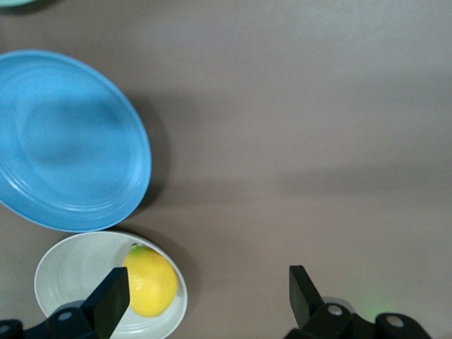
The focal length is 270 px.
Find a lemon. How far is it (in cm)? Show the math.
Location: (150, 282)
Edge pixels: (146, 246), (158, 315)
Span in the image = sqrt((158 - 146)^2 + (315 - 246)^2) = 70 px
True span: about 8.4 cm
Distance from the camera = focal length * true span / span in the image = 270 * 8.4 / 70 = 32.4 cm
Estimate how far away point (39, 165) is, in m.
0.31
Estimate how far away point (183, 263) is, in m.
0.36
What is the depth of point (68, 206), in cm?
32.2
